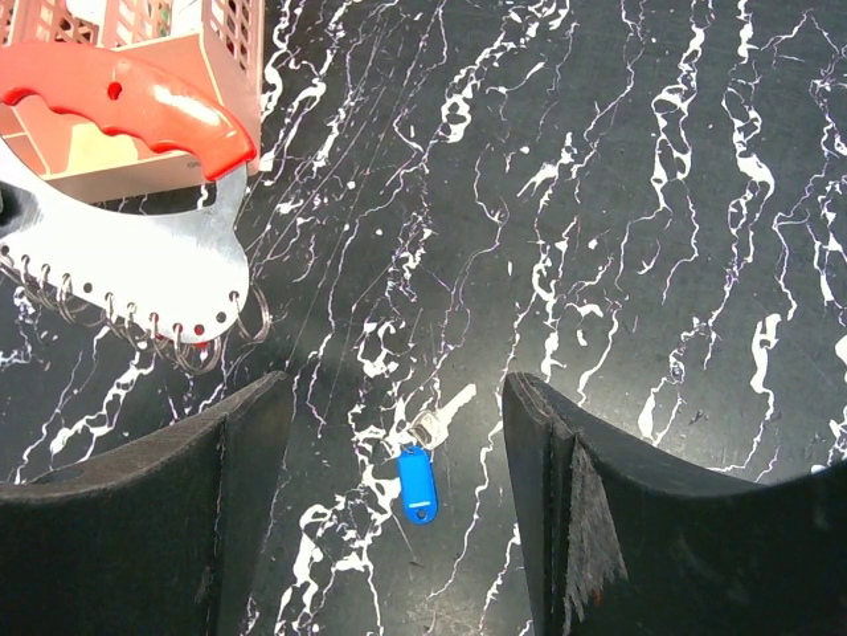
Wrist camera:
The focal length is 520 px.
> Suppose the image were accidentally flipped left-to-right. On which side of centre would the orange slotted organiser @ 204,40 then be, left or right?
right
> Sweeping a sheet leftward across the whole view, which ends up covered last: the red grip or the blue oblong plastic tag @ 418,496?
the red grip
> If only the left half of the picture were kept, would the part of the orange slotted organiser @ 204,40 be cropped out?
no
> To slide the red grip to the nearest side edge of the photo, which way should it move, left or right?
left
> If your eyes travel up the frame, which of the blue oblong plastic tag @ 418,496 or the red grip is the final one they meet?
the red grip
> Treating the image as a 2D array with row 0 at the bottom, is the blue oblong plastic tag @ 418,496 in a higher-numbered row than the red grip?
no
